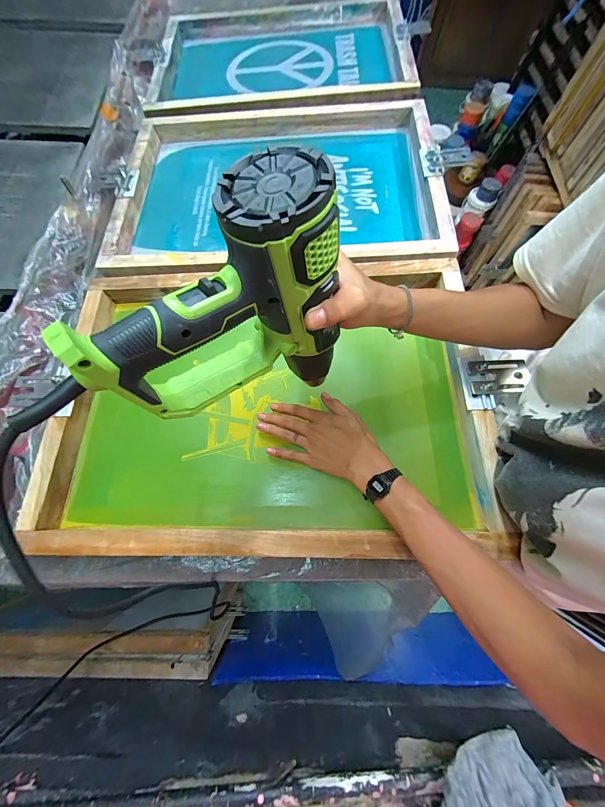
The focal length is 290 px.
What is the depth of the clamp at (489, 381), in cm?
41.3
